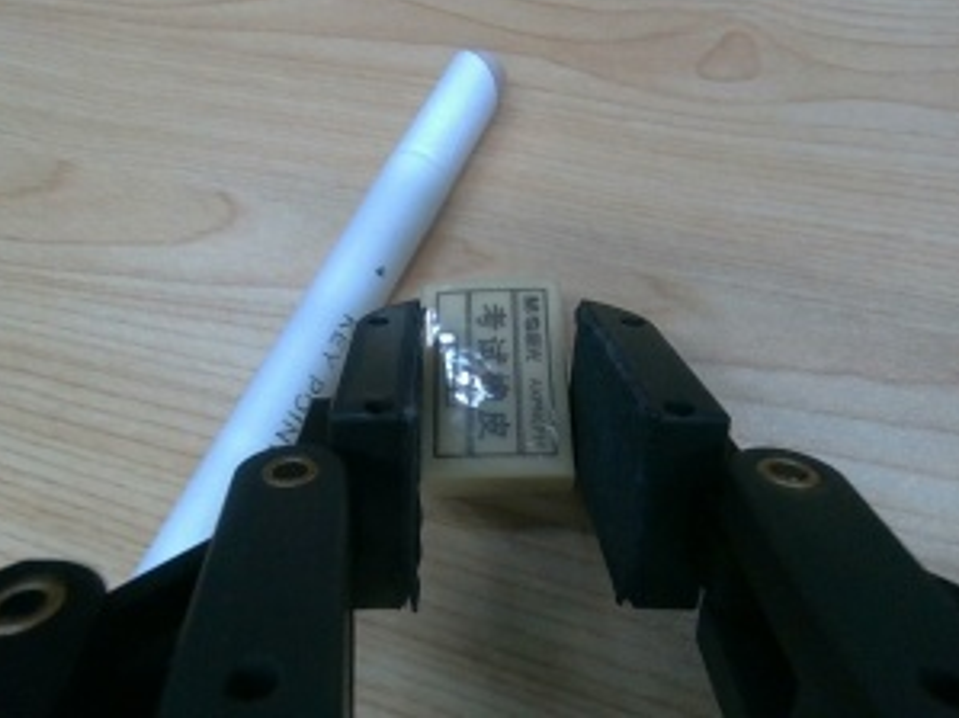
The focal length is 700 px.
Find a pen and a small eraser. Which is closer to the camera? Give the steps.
Pen: pixel (351, 290), depth ≈ 12.0 cm
Small eraser: pixel (498, 418), depth ≈ 9.1 cm
Depths: 9.1 < 12.0
Closer: small eraser
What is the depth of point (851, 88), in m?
0.14
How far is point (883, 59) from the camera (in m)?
0.14
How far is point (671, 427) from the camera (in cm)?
7.0
